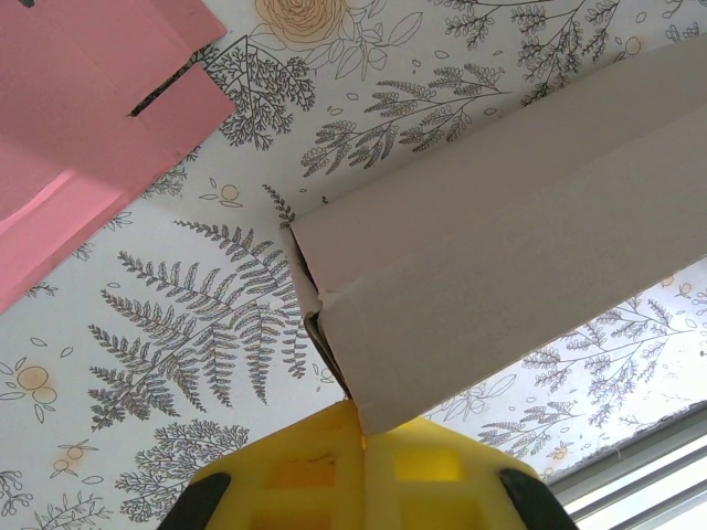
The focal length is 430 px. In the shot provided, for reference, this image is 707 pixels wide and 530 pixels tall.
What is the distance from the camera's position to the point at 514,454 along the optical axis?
26.9cm

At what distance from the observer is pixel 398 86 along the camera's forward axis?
0.666ft

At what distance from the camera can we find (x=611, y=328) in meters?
0.263

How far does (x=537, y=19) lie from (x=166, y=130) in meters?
0.183

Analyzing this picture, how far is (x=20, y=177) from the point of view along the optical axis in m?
0.166

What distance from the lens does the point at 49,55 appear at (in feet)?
0.512

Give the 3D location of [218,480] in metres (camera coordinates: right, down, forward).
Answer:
(-0.020, 0.031, 0.062)

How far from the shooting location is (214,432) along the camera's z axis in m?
0.223

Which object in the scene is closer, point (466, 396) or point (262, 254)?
point (262, 254)

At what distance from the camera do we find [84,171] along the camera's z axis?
17.3cm

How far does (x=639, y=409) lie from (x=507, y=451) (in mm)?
97

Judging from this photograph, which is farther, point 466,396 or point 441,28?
point 466,396

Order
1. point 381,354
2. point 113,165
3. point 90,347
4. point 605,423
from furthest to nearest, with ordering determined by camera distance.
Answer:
point 605,423, point 90,347, point 113,165, point 381,354

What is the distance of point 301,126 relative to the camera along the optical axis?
0.649 feet

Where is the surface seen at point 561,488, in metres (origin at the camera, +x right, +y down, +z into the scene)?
(0.136, 0.149, 0.284)

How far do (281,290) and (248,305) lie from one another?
18 millimetres

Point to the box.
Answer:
(497, 254)
